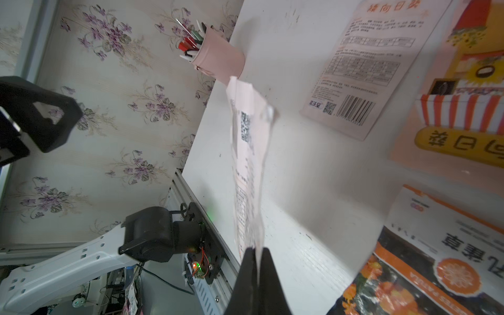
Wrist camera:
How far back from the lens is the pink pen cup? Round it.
43 cm
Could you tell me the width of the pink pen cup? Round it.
11 cm
